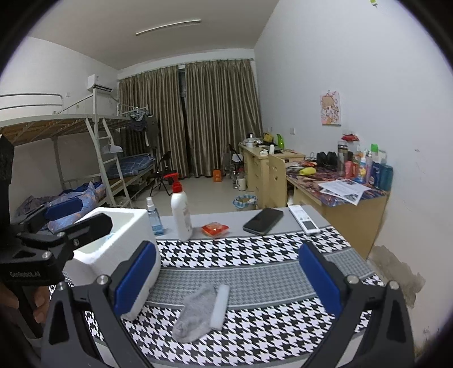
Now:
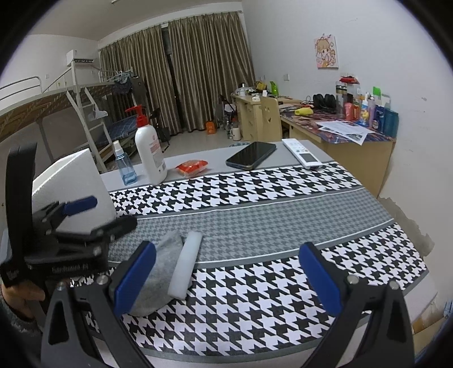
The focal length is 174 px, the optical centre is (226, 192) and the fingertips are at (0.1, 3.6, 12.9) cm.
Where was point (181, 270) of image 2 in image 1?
[217, 311]
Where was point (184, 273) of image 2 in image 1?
[220, 313]
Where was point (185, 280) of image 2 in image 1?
[221, 318]
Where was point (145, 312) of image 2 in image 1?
[190, 339]
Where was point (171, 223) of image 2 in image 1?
[203, 276]
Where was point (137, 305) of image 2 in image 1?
[183, 334]
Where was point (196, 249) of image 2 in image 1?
[226, 297]
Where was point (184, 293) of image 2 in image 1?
[220, 326]
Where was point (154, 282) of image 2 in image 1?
[197, 319]
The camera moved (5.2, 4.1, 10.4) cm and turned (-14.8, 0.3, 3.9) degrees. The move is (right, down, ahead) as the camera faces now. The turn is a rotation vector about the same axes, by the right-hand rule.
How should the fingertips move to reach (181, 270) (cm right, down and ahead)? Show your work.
Match in image 1: (217, 311)
Lens distortion: too large to triangulate
Depth by eye ≈ 19.4 cm
Right of the camera ≈ -5.5 cm
Down from the camera ≈ 9.6 cm
From the fingertips = (right, down, depth) - fingertips = (-5.5, 9.6, 19.4) - (0.1, 3.6, 12.9) = (-5.6, 6.0, 6.5) cm
Is that point where the fingertips would close? no
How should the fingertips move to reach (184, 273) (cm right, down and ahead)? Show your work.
Match in image 1: (220, 313)
Lens distortion: too large to triangulate
Depth by eye ≈ 19.1 cm
Right of the camera ≈ -5.1 cm
Down from the camera ≈ 9.8 cm
From the fingertips = (right, down, depth) - fingertips = (-5.1, 9.8, 19.1) - (0.1, 3.6, 12.9) = (-5.2, 6.2, 6.2) cm
Is that point where the fingertips would close? no
